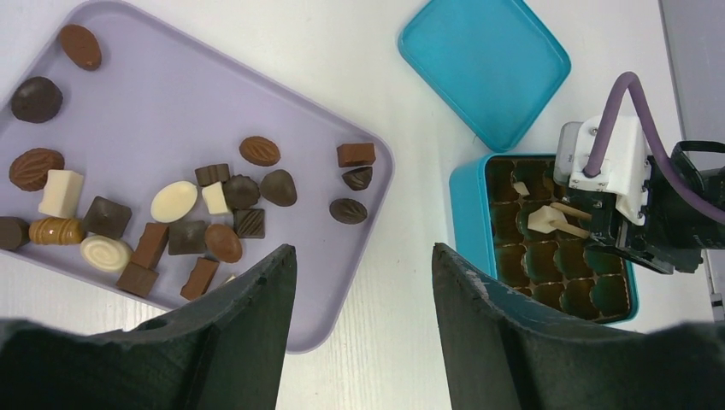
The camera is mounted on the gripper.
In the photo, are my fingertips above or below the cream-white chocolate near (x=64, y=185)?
below
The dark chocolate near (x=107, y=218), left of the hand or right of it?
left
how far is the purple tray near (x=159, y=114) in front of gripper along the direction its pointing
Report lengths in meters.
around 0.184 m
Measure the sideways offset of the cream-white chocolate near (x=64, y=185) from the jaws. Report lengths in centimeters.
left: 22.5 cm
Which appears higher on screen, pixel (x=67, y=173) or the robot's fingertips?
pixel (x=67, y=173)
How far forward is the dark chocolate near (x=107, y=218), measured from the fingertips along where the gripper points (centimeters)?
around 9.2 cm
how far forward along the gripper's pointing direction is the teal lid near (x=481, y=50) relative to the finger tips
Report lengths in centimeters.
around 34.6 cm
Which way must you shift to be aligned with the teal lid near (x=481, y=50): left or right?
right
